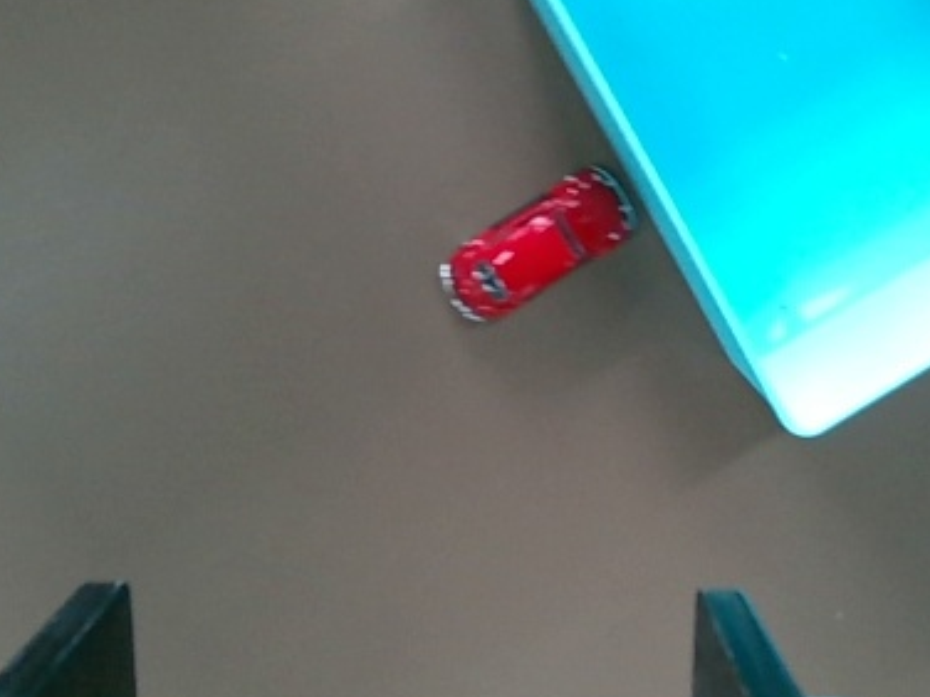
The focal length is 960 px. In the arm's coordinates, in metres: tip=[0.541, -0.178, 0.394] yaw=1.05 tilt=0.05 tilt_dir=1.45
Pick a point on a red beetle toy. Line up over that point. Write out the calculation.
Red beetle toy: pixel (535, 245)
Spot straight below the gripper: (428, 300)
Offset right in the picture ≈ 0.059 m
Offset up in the picture ≈ 0.033 m
Picture right, in the arm's axes = (cos(yaw), sin(yaw)) = (cos(1.05), sin(1.05)) = (0.498, 0.867)
Picture up, in the arm's axes = (-sin(yaw), cos(yaw)) = (-0.867, 0.498)
Move = offset right × picture right + offset up × picture up = 0.059 × (0.498, 0.867) + 0.033 × (-0.867, 0.498) = (0.001, 0.068) m
New position = tip + move = (0.541, -0.178) + (0.001, 0.068) = (0.542, -0.110) m
Length of the move = √(0.001² + 0.068²) = 0.068 m
Lined up to begin with (within 0.02 m)? 0.068 ≥ 0.02, so no
